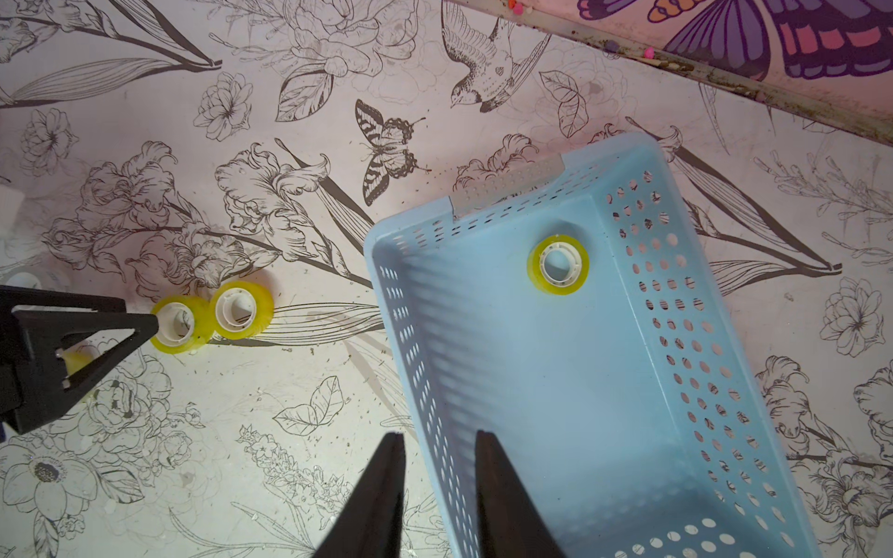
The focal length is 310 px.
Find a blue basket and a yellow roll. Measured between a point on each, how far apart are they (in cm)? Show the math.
Blue basket: at (606, 380), depth ≈ 28.0 cm
Yellow roll: at (243, 301), depth ≈ 29.2 cm
Difference in the image plane ≈ 33.8 cm
Depth difference = 29.2 − 28.0 = 1.2 cm
Total distance = √(difference in the image plane² + depth difference²) = √(33.8² + 1.2²) = 33.8 cm
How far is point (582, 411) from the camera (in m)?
0.278
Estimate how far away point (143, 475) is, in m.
0.280
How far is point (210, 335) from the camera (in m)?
0.286
